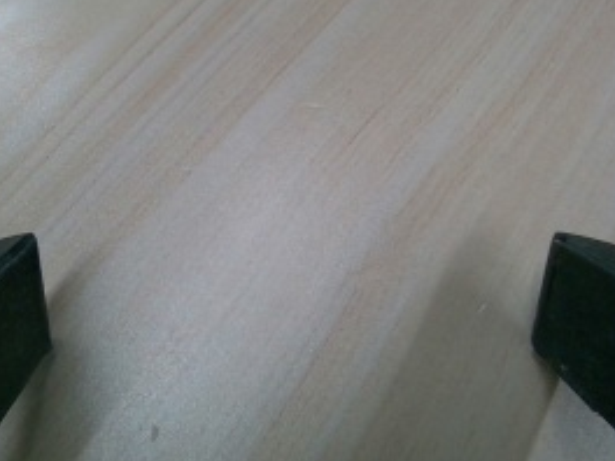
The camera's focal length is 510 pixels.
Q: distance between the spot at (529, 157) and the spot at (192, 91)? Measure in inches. Just about 3.2 inches.
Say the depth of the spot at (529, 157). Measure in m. Depth: 0.125 metres.
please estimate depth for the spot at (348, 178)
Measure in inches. About 4.6 inches from the camera.
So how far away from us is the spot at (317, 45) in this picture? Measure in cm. That's 13.3 centimetres.
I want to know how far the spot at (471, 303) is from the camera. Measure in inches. I'd estimate 4.2 inches.
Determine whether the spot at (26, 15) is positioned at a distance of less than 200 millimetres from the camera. yes
